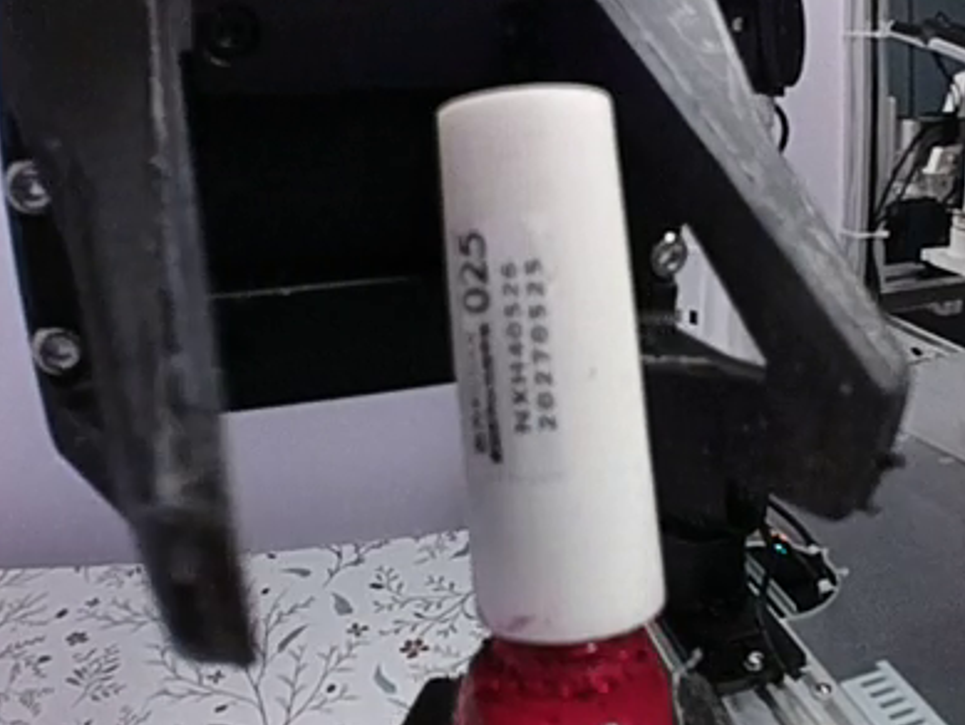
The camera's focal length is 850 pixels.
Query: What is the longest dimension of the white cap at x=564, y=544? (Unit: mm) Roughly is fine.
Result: 43
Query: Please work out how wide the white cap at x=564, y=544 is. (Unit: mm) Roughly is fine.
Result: 14
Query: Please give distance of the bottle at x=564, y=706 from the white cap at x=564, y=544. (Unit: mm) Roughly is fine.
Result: 14
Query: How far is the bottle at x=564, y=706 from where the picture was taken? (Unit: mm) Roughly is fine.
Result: 62
